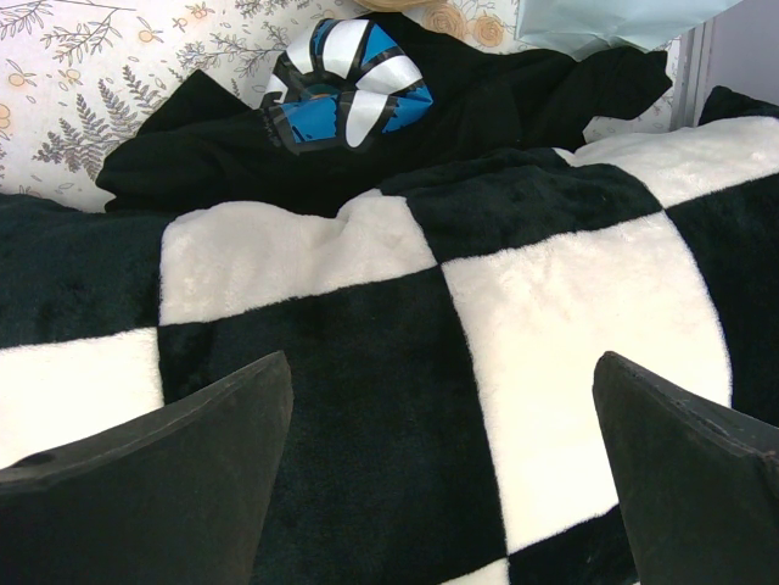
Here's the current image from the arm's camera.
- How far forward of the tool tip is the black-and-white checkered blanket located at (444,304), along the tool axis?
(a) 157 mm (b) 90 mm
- (b) 90 mm
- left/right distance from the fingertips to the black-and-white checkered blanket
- Right: 1 mm.
